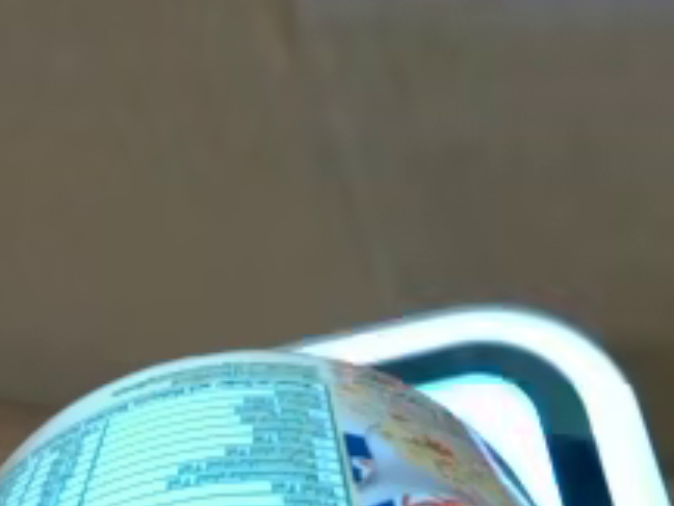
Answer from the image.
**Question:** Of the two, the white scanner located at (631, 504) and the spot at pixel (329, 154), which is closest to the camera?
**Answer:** the white scanner located at (631, 504)

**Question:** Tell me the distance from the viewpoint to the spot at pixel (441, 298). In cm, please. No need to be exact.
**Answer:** approx. 23 centimetres

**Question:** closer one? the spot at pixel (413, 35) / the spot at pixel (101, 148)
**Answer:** the spot at pixel (413, 35)

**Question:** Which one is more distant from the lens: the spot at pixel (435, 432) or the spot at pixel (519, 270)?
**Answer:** the spot at pixel (519, 270)

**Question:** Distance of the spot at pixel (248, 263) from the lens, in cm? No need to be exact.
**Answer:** approx. 25 centimetres

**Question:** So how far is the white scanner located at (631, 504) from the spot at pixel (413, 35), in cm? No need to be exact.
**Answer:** approx. 10 centimetres

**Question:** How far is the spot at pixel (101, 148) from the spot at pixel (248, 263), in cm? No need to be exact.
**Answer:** approx. 5 centimetres

